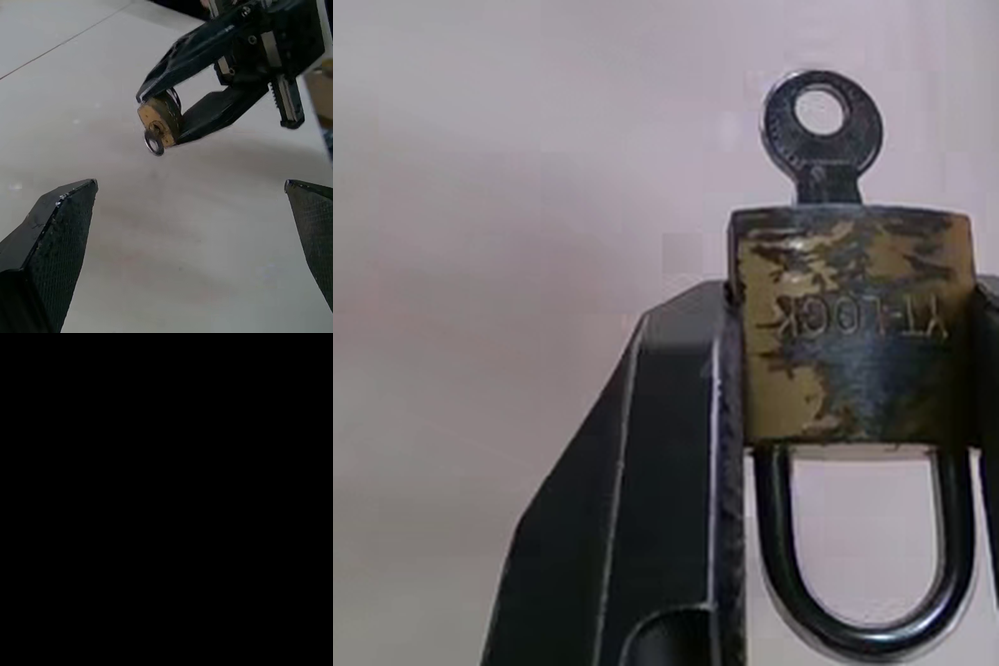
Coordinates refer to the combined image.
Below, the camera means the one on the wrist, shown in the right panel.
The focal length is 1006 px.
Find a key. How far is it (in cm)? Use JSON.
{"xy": [815, 135], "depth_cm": 10.3}
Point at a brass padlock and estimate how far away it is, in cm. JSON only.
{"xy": [857, 325], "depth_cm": 9.0}
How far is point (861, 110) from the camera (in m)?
0.103
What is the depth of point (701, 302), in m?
0.094
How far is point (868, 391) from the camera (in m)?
0.088
